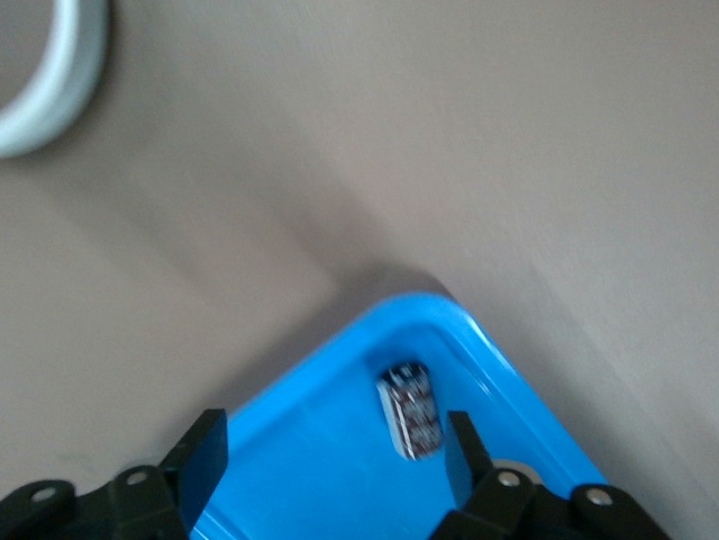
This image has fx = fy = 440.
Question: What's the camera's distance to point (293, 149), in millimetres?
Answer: 229

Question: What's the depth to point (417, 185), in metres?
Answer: 0.231

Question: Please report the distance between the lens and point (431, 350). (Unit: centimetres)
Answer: 24.9

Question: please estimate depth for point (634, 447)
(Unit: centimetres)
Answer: 26.5

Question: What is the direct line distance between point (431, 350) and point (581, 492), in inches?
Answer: 5.8

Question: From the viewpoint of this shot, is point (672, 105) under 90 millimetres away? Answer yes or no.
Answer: No

